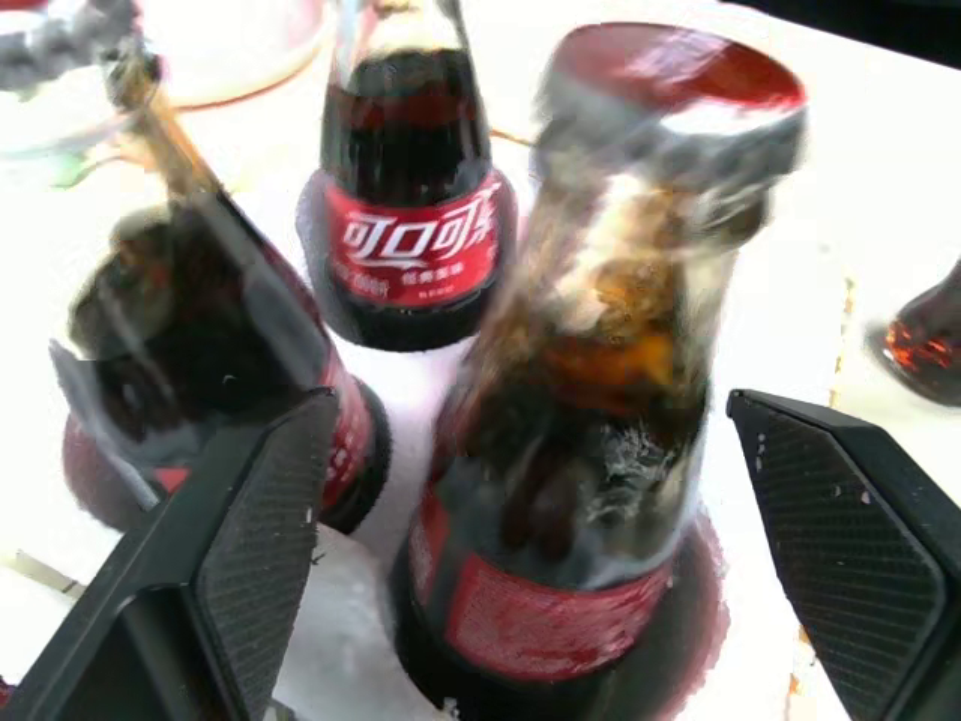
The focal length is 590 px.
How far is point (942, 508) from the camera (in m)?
0.07
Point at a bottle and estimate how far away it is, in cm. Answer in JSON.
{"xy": [412, 211], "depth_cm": 15.9}
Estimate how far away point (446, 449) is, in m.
0.10
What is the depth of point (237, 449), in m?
0.07
